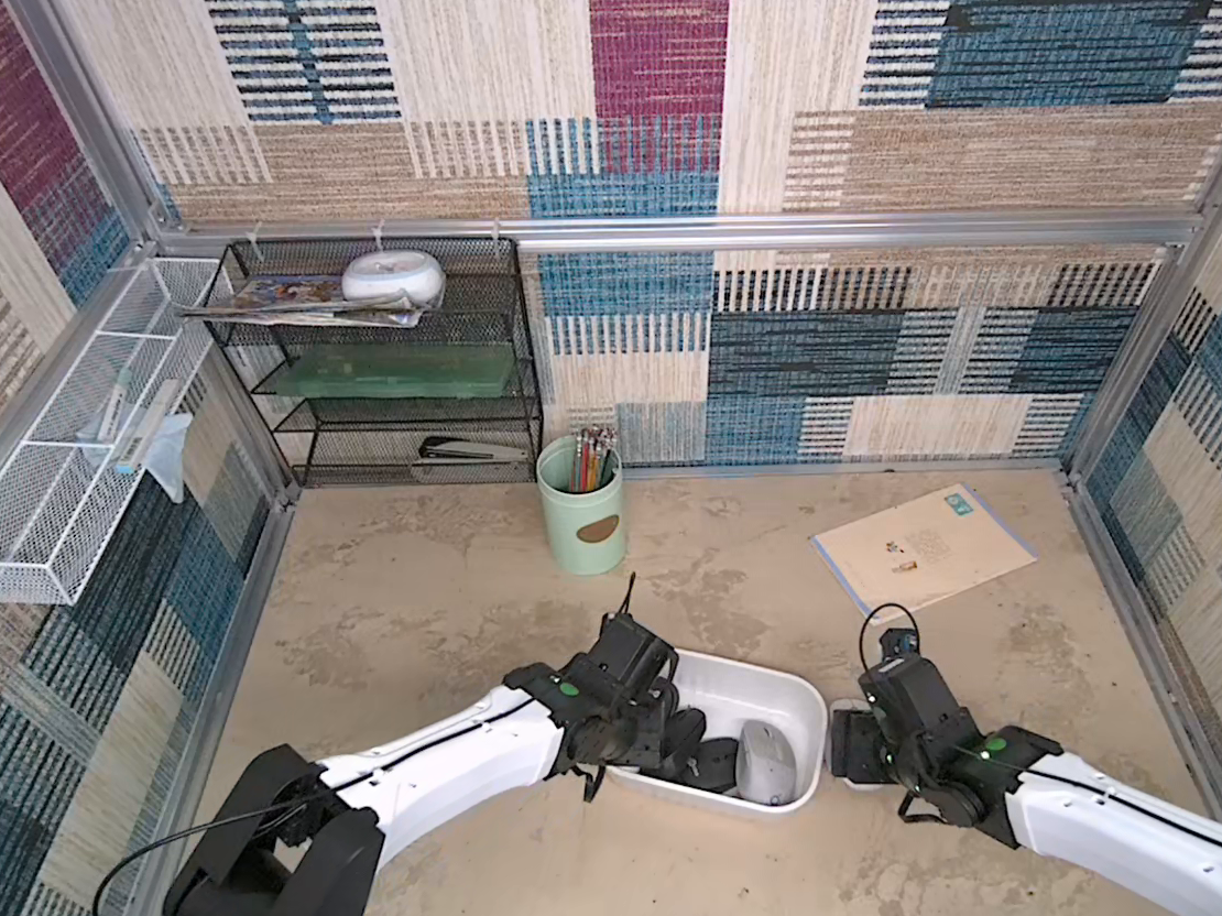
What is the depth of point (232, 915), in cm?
45.7
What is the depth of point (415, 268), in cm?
90.3
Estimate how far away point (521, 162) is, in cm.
90.8
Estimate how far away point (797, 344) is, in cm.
111.2
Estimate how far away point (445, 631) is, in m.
1.059
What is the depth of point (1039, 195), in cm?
95.1
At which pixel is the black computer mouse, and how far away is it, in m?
(711, 766), 0.913 m
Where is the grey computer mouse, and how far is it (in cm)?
(766, 765), 88.9 cm
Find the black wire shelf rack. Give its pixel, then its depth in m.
(389, 360), 1.096 m
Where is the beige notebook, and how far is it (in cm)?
(894, 560), 112.2 cm
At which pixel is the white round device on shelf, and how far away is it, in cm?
(381, 275), 90.9 cm
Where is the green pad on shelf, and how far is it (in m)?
(314, 370), 1.007 m
